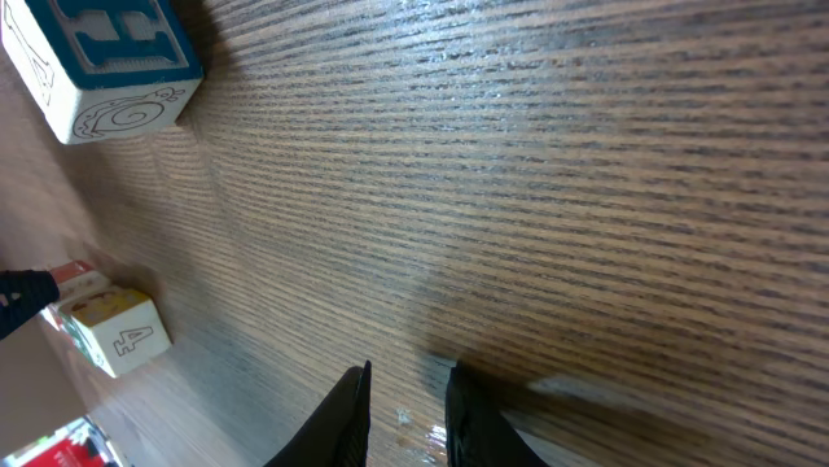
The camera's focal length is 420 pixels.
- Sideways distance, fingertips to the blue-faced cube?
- Left 2.7 inches
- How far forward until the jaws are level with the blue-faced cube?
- About 1.1 inches
